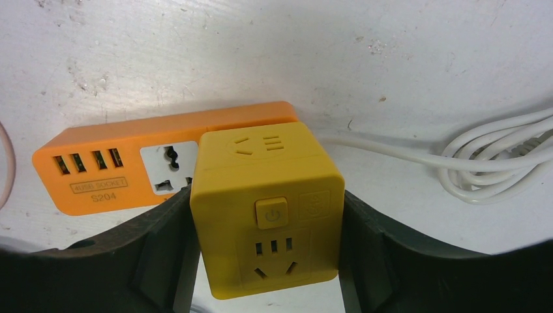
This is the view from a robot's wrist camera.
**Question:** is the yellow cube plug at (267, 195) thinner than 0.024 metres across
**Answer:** Nope.

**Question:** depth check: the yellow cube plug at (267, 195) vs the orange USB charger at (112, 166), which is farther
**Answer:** The orange USB charger is farther.

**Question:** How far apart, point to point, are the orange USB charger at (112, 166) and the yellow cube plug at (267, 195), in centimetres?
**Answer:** About 11.5 centimetres apart.

